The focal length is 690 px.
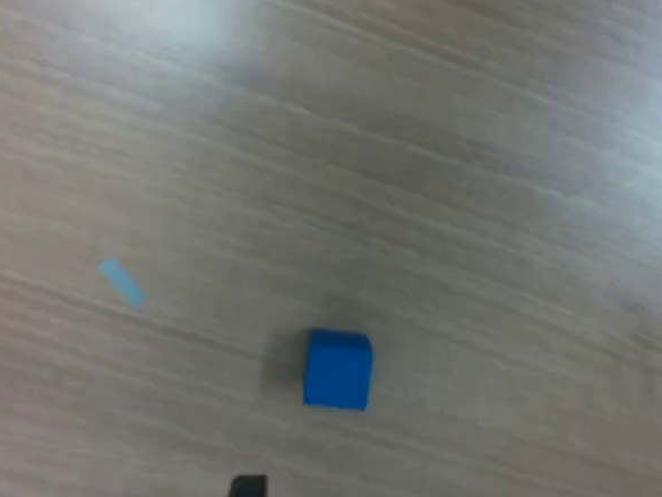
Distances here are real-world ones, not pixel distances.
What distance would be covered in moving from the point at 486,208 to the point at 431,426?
9.9 cm

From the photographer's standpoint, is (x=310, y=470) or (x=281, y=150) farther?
(x=310, y=470)

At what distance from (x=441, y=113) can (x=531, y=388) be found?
126 mm

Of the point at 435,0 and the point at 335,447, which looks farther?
the point at 335,447

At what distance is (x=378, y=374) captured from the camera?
0.303m

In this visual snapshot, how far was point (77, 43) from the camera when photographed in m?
0.277

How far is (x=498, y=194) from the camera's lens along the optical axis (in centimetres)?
29.4

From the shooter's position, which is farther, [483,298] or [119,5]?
[483,298]

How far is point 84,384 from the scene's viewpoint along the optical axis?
0.297 m

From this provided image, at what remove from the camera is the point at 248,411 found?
30.2 cm

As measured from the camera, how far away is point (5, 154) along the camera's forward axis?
0.926ft

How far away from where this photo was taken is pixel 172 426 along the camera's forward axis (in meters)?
0.302

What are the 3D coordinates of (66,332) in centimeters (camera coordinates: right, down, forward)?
(-11.2, 3.6, 29.4)

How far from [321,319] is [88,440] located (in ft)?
0.375

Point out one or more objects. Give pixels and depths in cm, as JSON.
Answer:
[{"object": "blue cube", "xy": [336, 370], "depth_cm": 27.5}]

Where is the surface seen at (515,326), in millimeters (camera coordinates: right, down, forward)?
(80, 34, 303)

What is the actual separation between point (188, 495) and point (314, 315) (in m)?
0.098

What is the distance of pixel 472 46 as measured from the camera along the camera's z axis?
0.285 m
